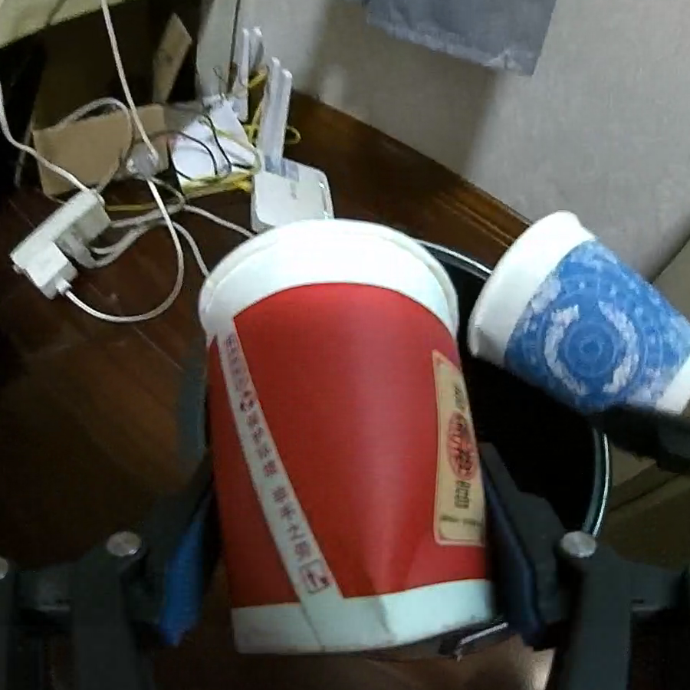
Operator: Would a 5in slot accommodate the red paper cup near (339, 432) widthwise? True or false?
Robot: true
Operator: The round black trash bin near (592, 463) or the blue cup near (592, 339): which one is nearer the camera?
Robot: The blue cup is nearer.
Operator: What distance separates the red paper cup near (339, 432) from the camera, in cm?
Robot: About 8cm.
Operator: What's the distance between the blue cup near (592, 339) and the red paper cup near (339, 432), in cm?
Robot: About 11cm.
